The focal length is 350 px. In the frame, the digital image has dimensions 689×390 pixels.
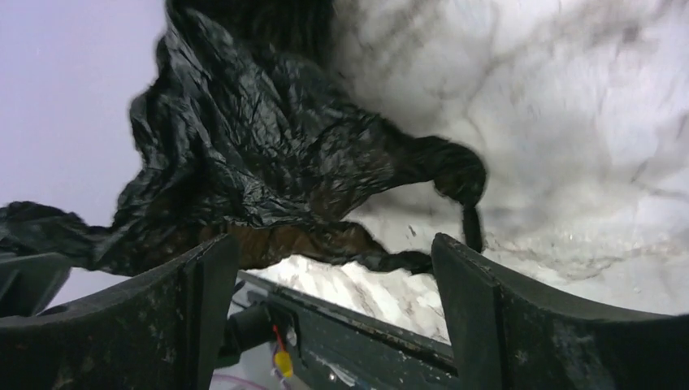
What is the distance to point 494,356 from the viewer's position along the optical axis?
0.087m

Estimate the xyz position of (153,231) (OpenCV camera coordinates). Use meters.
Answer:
(-0.136, 0.024, 0.246)

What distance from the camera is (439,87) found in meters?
0.245

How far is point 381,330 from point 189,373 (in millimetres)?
275

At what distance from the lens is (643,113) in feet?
0.520

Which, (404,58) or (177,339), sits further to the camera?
(404,58)

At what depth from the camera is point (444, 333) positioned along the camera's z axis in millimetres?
283

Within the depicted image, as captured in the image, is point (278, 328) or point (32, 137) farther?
point (32, 137)

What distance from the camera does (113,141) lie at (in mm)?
713

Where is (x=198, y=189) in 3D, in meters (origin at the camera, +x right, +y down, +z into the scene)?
(-0.110, -0.006, 0.260)

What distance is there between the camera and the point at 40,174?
64.4 centimetres

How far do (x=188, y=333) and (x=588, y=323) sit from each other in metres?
0.099

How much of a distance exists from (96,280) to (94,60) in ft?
1.446

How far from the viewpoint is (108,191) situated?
2.309ft

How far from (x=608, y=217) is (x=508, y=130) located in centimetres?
7.1

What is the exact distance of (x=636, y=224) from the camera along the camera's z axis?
168mm

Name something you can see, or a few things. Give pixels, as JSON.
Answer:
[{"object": "bag", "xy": [268, 154]}]

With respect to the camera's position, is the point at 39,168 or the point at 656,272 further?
the point at 39,168
